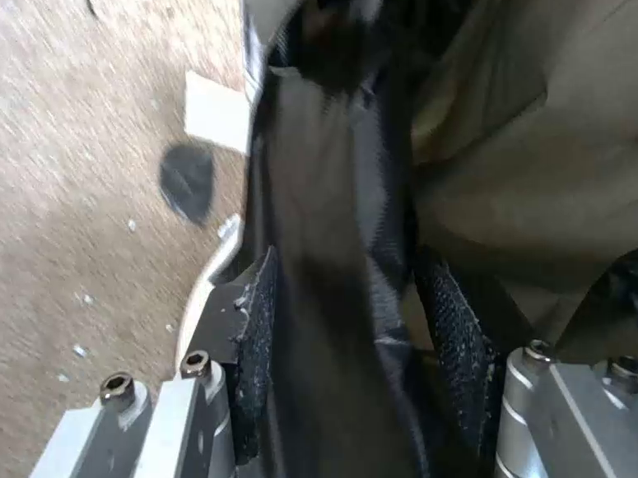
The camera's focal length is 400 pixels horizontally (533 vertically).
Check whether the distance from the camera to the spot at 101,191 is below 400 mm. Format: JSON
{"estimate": true}

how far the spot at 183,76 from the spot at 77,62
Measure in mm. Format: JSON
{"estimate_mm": 92}

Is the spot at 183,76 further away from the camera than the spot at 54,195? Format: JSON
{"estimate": true}

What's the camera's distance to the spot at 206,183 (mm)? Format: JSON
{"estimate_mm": 382}

